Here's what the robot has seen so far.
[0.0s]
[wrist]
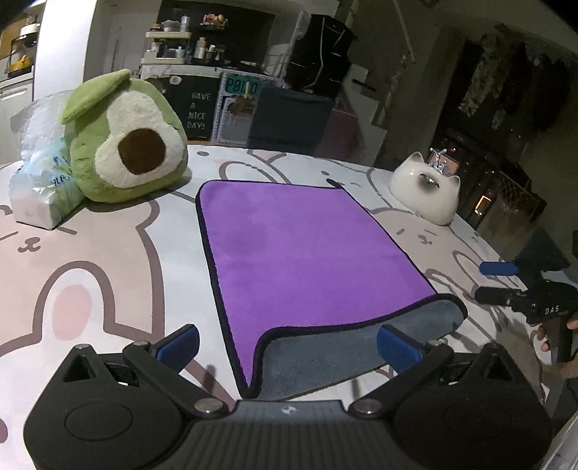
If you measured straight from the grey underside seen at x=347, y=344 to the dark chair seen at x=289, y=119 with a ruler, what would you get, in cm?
115
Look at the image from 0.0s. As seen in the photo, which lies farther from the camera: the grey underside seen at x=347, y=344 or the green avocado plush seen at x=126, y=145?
green avocado plush
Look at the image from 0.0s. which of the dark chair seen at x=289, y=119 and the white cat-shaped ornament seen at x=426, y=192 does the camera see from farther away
dark chair
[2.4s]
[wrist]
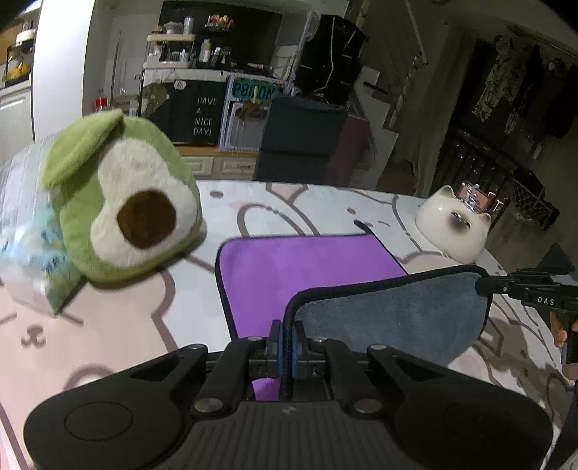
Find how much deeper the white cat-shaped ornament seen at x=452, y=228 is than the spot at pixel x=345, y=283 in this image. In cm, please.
12
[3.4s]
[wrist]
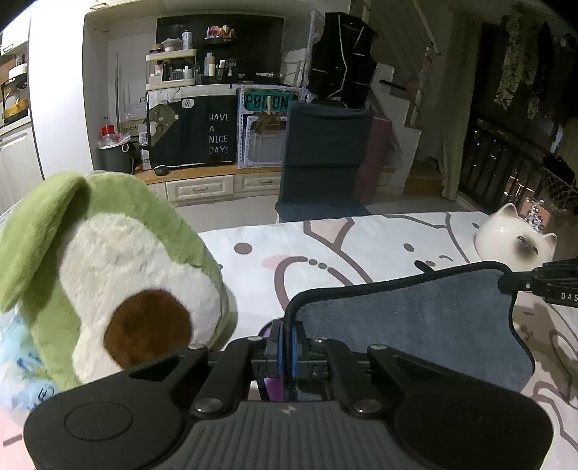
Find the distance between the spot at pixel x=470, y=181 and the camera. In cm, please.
238
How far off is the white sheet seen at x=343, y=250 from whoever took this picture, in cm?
38
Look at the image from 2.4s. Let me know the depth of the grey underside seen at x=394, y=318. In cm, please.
20
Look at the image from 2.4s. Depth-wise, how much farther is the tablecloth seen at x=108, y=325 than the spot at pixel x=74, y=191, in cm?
3
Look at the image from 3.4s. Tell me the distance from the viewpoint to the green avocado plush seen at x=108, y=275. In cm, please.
15
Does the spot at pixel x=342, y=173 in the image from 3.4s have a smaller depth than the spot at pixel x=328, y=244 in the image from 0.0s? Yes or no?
No
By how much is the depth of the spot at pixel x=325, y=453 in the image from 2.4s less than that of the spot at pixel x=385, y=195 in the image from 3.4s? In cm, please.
234
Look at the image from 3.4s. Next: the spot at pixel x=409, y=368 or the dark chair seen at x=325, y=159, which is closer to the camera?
spot at pixel x=409, y=368
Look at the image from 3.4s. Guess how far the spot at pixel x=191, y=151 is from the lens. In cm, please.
168
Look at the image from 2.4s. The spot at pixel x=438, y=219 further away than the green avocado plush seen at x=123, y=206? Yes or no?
Yes
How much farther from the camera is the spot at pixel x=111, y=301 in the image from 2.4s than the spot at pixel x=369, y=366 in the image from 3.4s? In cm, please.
16
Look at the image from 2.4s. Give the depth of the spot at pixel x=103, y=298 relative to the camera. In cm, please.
25
